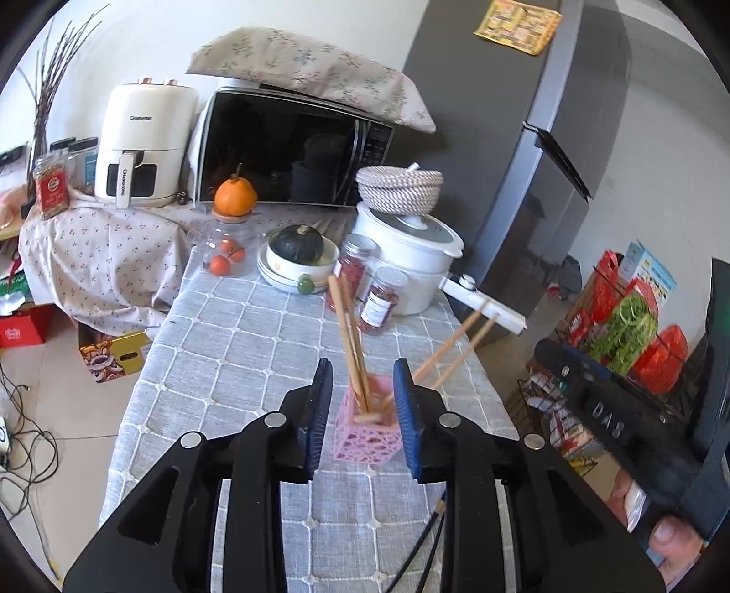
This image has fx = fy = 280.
Has pixel (x=208, y=144) got more than 81 cm of space between it and the camera?
1: Yes 2: No
Answer: 2
checking depth order, pixel (x=425, y=70) or pixel (x=225, y=399) nearer the camera?
1: pixel (x=225, y=399) 2: pixel (x=425, y=70)
Answer: 1
Pixel (x=309, y=360) — depth?
1: 61.4 cm 2: 43.8 cm
Answer: 2
Under 70 cm from the camera, pixel (x=299, y=142)?
1: Yes 2: No
Answer: 1
depth of pixel (x=523, y=281)
1: 93.1 cm 2: 31.4 cm 3: 45.1 cm 4: 64.8 cm
Answer: 1
How far is pixel (x=467, y=463) from where the picture was taken?
1: 12.1 cm 2: 23.8 cm 3: 46.6 cm 4: 6.2 cm
Answer: 4
How far apart, point to point, are pixel (x=425, y=70) and pixel (x=467, y=463)?
1: 61.3 cm 2: 187.9 cm 3: 35.0 cm 4: 107.3 cm
Answer: 4
